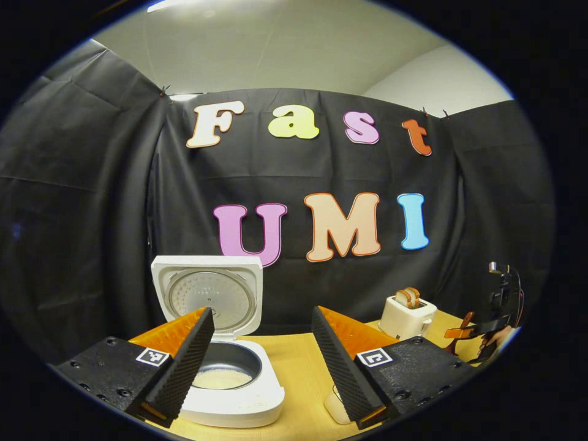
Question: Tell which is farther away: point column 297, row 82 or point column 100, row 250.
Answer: Point column 297, row 82.

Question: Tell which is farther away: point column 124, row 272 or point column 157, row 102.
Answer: Point column 157, row 102.

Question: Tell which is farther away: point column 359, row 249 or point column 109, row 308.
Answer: Point column 359, row 249.

